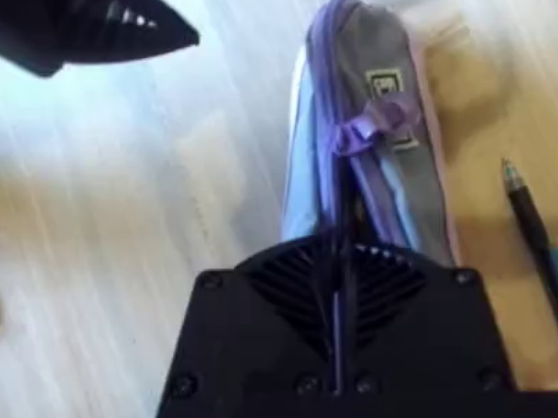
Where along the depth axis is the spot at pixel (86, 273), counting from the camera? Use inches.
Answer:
12.6 inches
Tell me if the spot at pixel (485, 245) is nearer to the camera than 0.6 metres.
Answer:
yes
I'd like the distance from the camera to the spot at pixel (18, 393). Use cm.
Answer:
32.4 centimetres
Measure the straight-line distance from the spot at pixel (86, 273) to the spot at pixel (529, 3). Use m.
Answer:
0.306 metres
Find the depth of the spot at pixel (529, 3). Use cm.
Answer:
27.8 centimetres
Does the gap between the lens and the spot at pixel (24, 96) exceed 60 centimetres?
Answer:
no
